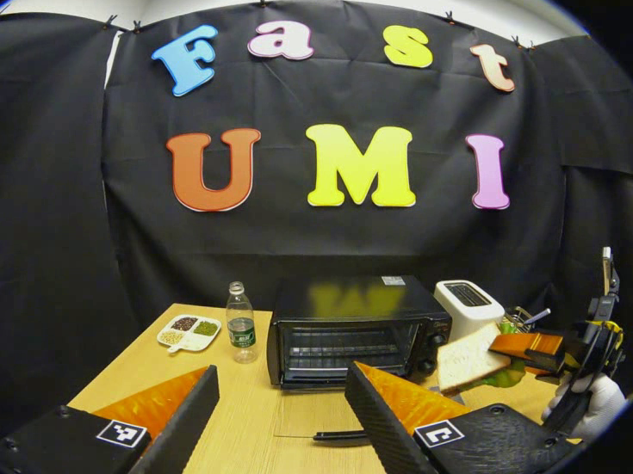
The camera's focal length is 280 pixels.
Compare point (332, 95) with the toaster seen at (466, 300): which one is closer to the camera?

The toaster seen at (466, 300).

Point (134, 260) is how far from the camera?

82.7 cm.

How far is it from the toaster seen at (466, 300) over to point (134, 260)?

104.0 cm.

ok so point (102, 93) and point (383, 352), which one is further away from the camera in this shot

Point (102, 93).

Give me the depth of point (307, 206).

85.3 cm.

What is the distance between the camera and point (303, 323)?

42.8 cm.

how far is point (383, 352) from point (418, 68) in real life

105.5 cm.

